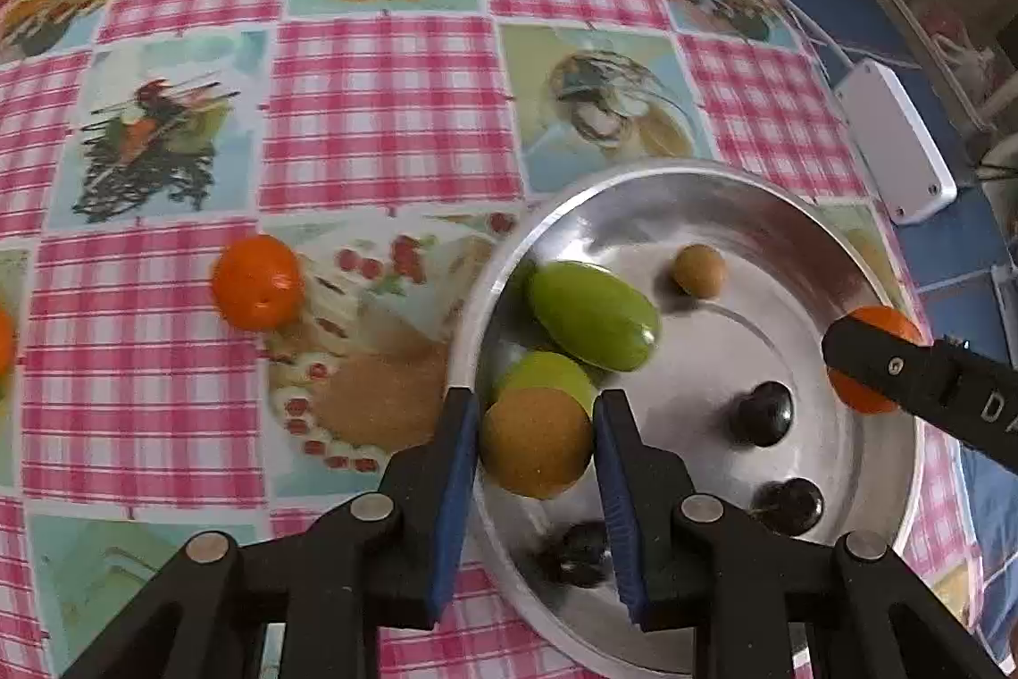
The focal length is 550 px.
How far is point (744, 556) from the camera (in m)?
0.063
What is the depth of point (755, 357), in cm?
24.6
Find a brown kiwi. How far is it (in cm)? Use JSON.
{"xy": [536, 441], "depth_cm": 10.9}
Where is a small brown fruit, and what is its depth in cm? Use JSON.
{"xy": [698, 270], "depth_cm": 23.4}
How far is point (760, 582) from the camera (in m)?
0.057
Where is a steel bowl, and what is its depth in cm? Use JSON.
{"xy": [765, 300], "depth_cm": 25.8}
